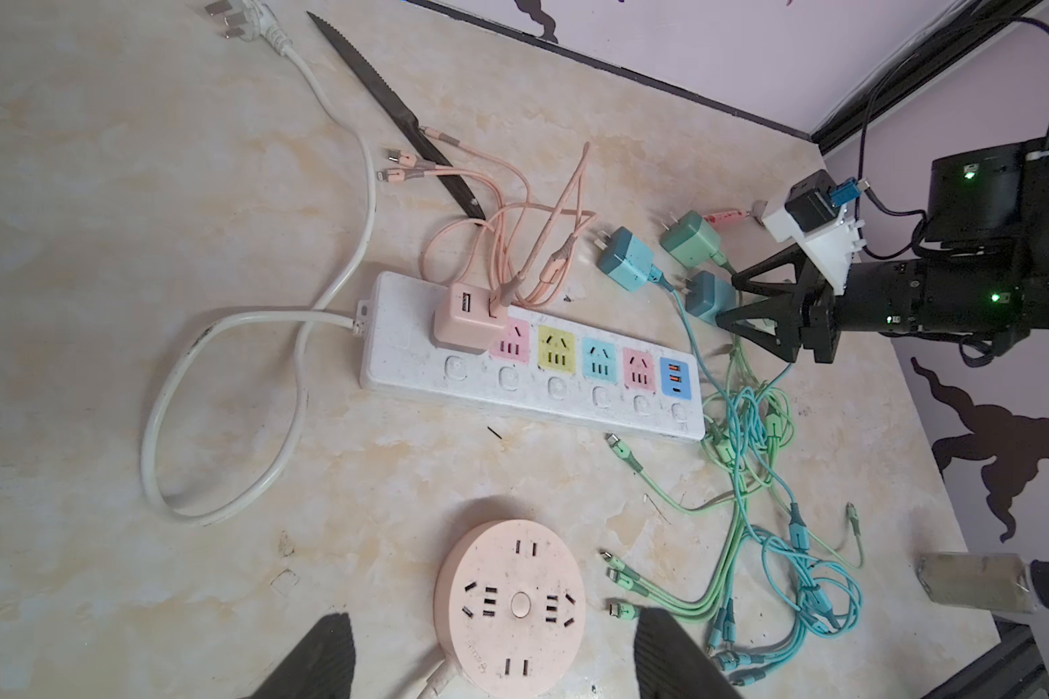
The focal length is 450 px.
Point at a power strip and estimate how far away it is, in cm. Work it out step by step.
Position in the image: (571, 372)
Edge pixels: (520, 414), (544, 313)
Size in the image = √((544 − 520)² + (414 − 313)²) = 104 px
Real size ≈ 8.2 cm
Depth = focal length × real size / size in the image = 450 × 8.2 / 104 = 35.5 cm
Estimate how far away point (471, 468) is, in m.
0.335
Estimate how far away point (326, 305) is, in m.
0.321
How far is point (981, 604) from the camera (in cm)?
49.2
